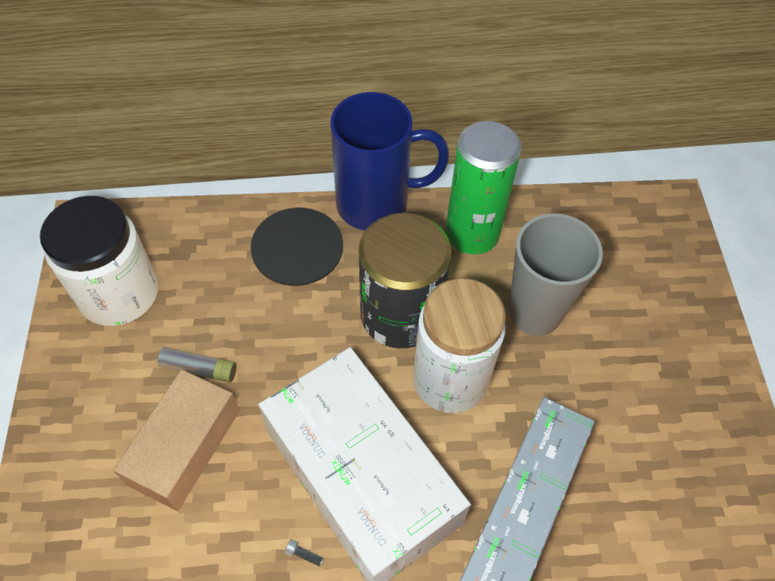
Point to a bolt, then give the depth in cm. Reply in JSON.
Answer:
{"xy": [303, 553], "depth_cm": 58.1}

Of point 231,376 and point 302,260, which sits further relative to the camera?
point 302,260

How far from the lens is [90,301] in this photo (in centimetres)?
64.6

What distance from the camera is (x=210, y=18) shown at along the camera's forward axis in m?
1.83

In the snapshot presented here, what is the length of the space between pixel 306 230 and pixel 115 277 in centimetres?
19.1

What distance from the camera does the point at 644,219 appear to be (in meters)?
0.76

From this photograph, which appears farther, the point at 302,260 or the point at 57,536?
the point at 302,260

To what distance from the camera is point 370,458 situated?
22.27 inches

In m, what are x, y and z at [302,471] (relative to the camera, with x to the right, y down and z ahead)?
(-0.063, 0.134, 0.567)

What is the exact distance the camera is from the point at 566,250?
0.66 metres

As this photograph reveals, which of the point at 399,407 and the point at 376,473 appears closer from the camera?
the point at 376,473

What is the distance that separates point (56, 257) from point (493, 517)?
394 mm

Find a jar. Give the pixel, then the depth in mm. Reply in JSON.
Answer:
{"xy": [458, 344], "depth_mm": 548}

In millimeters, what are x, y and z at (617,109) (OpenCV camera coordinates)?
(513, -403, 1700)

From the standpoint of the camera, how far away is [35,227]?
2.441ft

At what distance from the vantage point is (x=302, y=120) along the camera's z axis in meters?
1.67

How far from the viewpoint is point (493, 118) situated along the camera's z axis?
1.68m

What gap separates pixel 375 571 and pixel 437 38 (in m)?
1.51

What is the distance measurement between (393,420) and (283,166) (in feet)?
3.61
